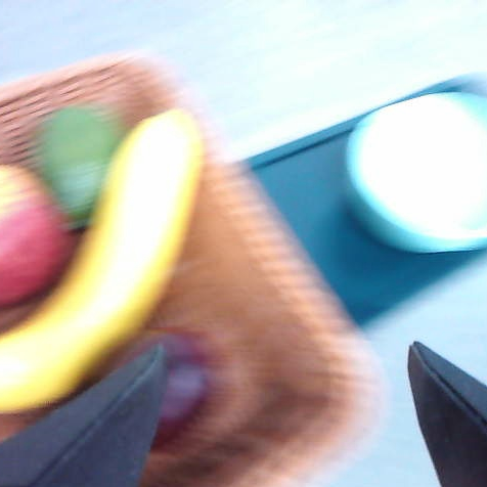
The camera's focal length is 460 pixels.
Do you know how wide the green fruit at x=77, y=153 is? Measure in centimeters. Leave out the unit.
4.5
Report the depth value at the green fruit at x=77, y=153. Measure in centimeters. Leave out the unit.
27.5
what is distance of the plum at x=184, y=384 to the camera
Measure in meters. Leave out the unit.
0.218
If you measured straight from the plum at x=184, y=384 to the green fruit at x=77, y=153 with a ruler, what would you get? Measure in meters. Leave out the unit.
0.152
